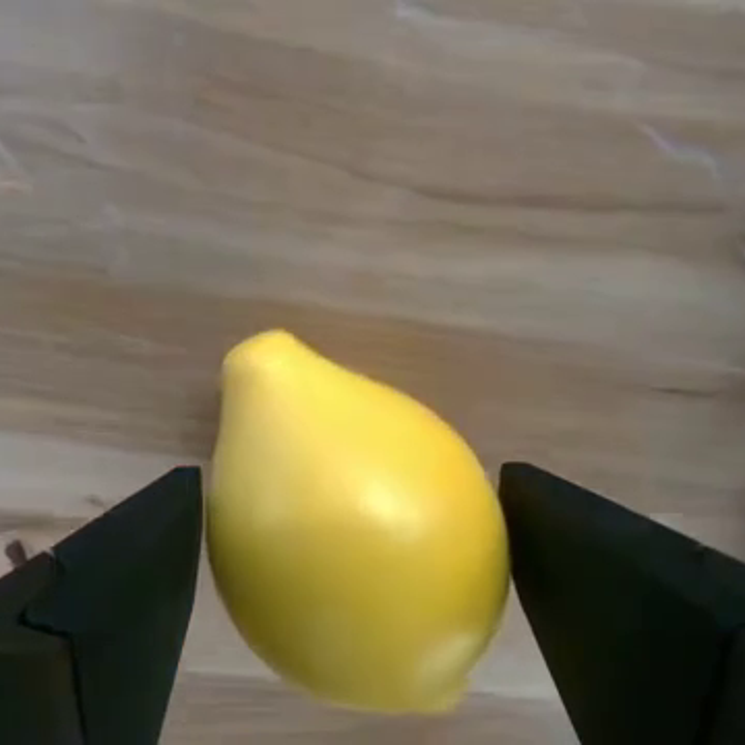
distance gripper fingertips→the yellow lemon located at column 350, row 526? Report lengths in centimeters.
2.5 cm
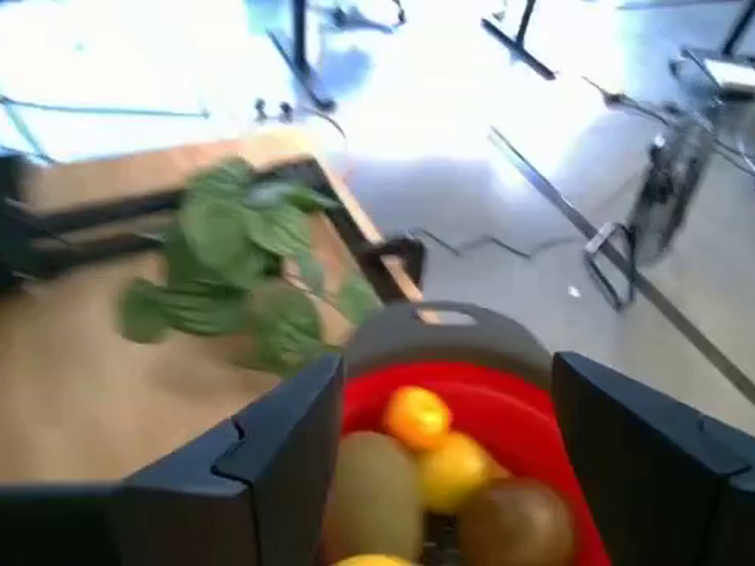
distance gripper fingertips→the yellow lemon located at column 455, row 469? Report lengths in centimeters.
15.7 cm
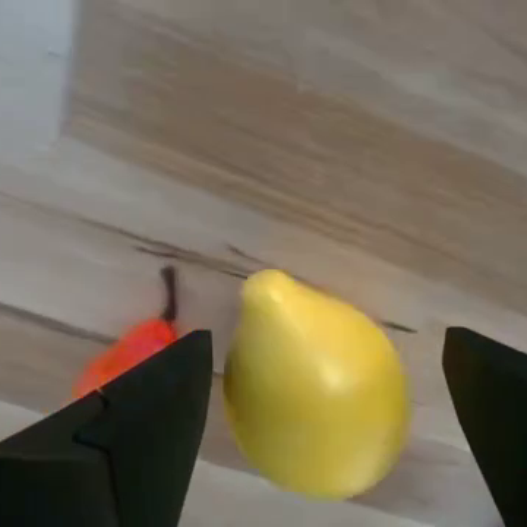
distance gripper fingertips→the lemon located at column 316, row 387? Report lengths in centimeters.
1.1 cm
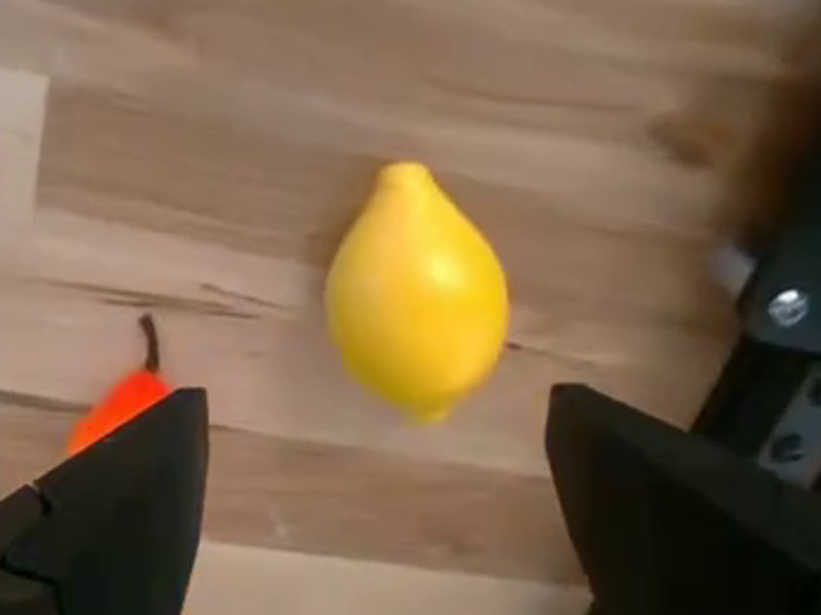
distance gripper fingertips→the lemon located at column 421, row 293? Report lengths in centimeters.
6.5 cm
